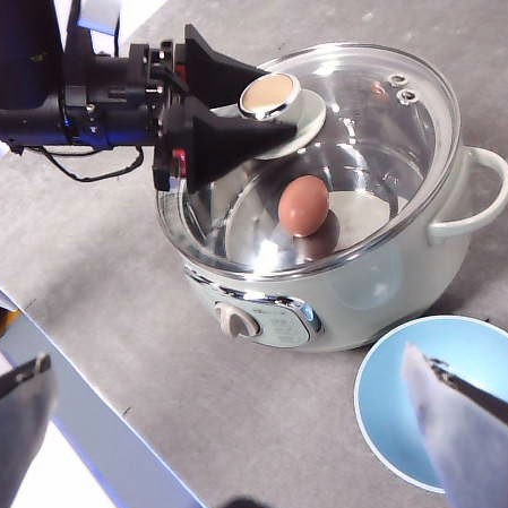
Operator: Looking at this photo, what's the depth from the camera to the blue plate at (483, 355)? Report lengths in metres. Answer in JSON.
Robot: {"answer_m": 0.362}
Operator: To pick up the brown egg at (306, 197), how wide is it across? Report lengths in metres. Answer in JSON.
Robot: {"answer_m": 0.042}
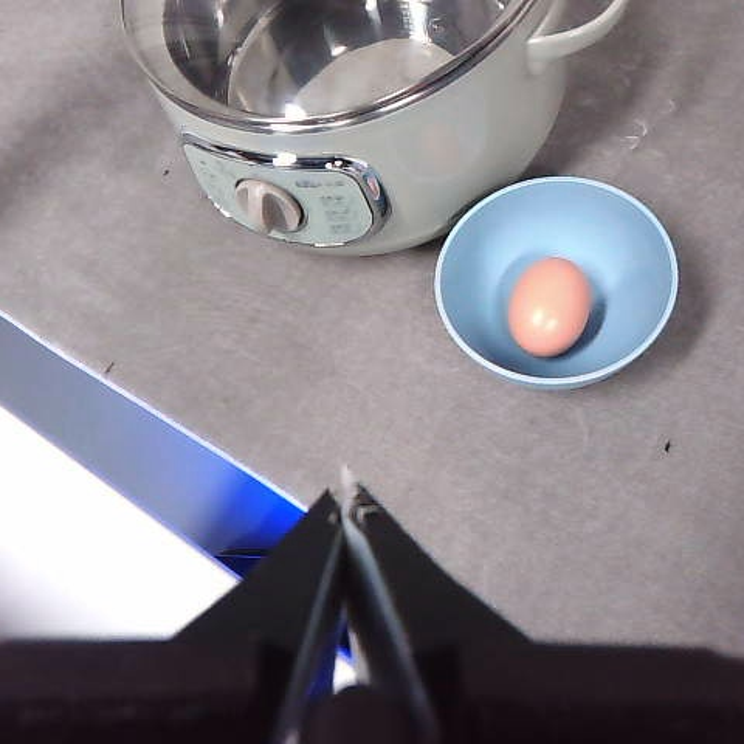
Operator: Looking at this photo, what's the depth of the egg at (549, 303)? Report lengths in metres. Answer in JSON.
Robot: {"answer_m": 0.375}
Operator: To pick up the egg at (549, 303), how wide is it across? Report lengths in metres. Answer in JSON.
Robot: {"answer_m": 0.043}
